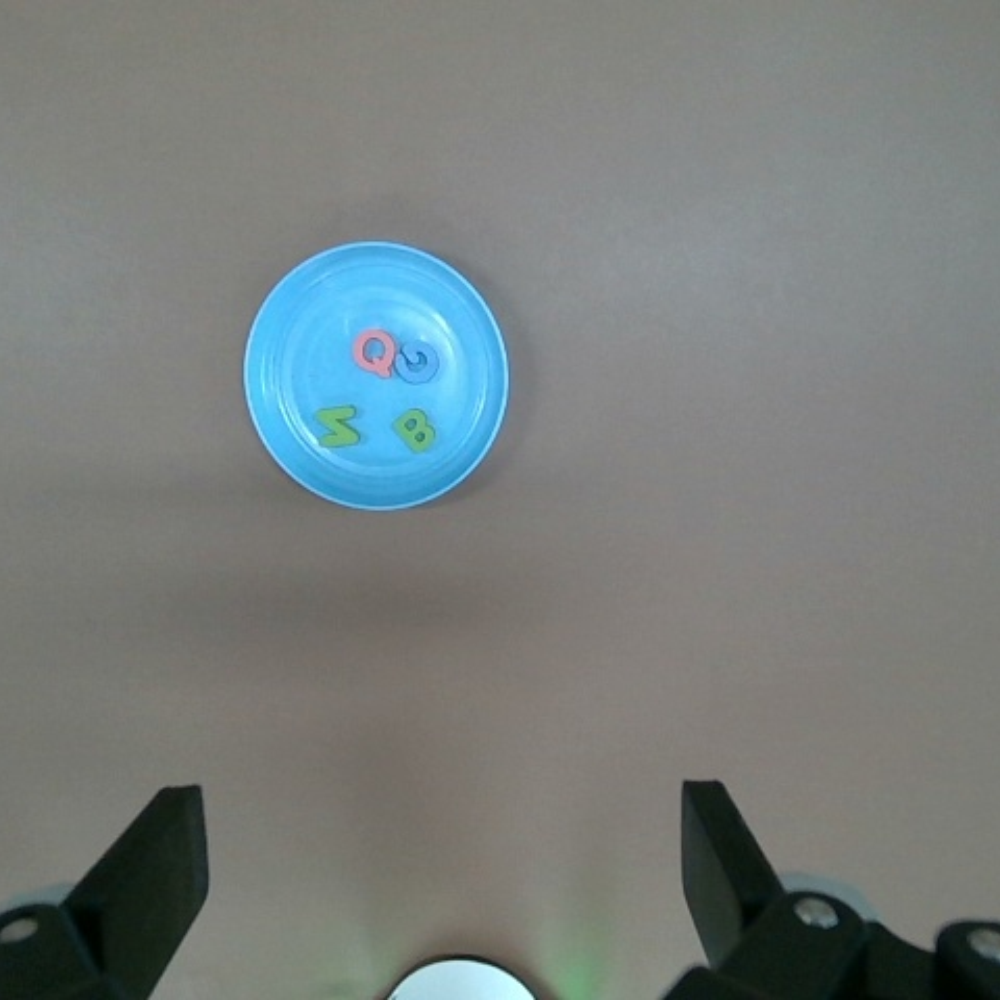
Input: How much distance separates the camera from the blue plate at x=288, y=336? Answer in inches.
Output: About 24.1 in
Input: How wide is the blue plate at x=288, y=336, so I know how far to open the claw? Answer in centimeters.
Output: About 19.9 cm
